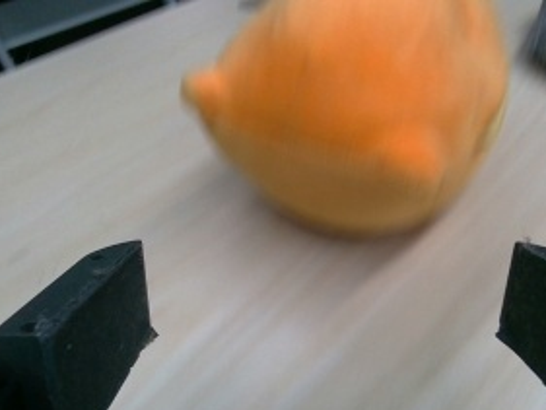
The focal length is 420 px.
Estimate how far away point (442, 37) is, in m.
0.147
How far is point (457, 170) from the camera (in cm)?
16.8
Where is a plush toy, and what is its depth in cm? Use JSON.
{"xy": [346, 100], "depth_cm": 14.2}
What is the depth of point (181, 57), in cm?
37.6
